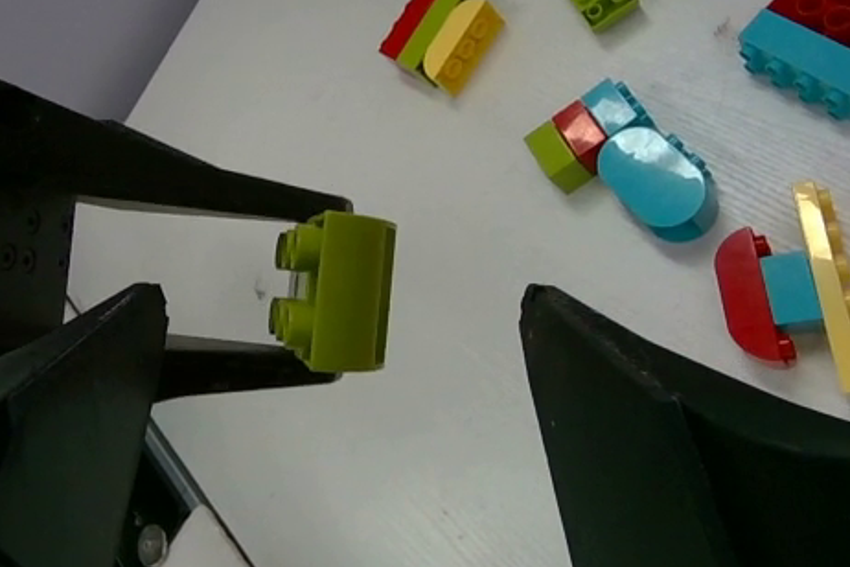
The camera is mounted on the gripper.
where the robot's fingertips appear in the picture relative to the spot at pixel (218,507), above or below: above
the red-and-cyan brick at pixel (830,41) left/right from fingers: right: 9.2 inches
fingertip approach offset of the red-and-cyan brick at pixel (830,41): 8.0 inches
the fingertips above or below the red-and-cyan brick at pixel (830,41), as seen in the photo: below
